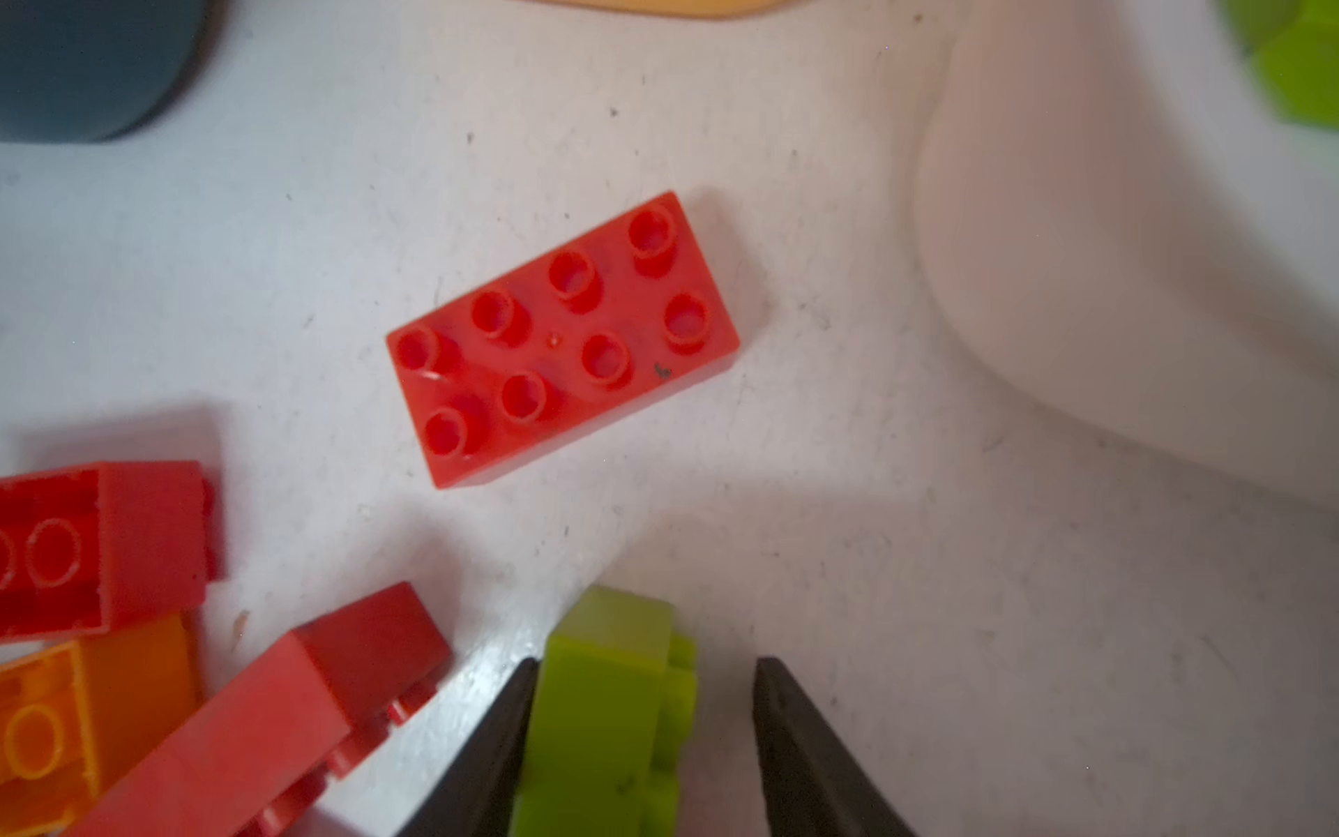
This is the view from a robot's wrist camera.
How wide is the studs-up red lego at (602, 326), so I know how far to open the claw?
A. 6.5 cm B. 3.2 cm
B
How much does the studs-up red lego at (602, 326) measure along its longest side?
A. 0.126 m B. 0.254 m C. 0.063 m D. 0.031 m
C
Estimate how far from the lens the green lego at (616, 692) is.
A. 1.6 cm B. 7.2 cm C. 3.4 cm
B
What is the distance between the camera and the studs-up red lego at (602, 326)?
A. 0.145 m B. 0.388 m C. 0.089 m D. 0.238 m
C
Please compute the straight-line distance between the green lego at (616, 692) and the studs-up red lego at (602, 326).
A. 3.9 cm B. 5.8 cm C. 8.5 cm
B
